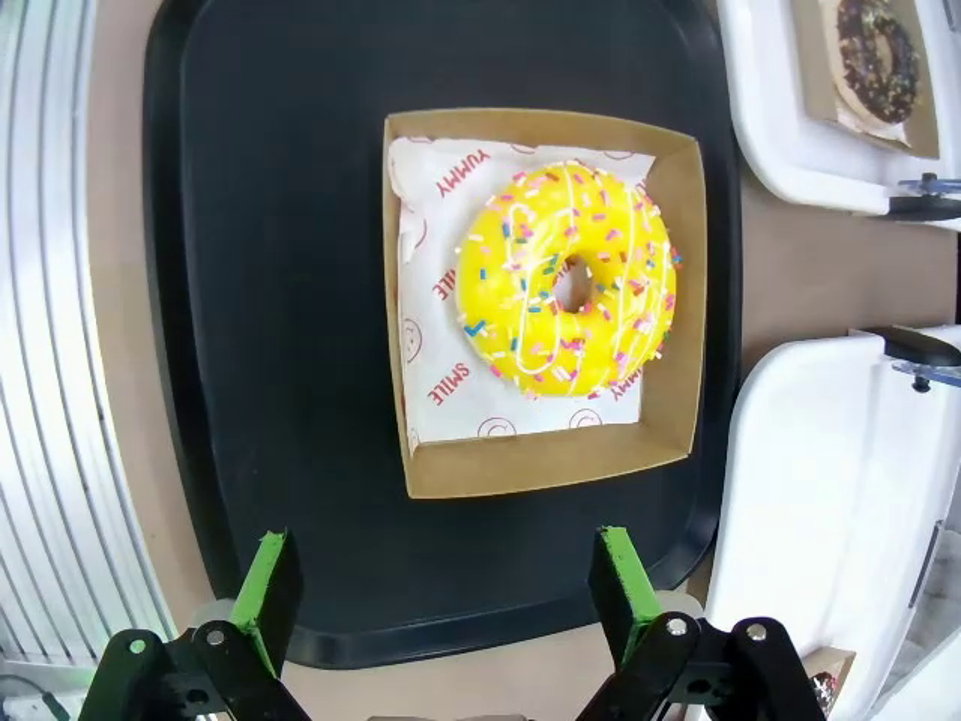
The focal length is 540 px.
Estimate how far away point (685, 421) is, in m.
0.236
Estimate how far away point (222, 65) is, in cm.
18.4
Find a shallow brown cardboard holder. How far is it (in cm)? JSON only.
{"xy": [475, 466], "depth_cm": 23.1}
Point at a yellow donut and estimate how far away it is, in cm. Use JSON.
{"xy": [565, 211], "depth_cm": 19.1}
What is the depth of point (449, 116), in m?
0.189
